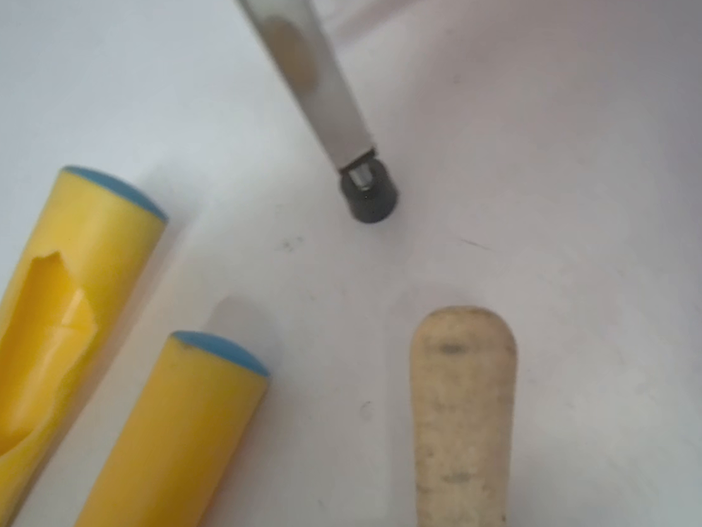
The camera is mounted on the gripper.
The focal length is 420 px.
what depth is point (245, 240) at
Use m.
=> The camera is 0.146 metres from point (245, 240).
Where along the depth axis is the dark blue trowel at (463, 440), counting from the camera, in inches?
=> I'd say 2.8 inches.
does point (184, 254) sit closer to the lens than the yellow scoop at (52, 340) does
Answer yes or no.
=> No
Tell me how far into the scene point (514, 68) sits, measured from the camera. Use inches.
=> It's roughly 5.5 inches from the lens.
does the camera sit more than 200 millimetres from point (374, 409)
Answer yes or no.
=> No
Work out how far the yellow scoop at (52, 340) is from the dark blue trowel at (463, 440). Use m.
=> I'd say 0.113 metres.
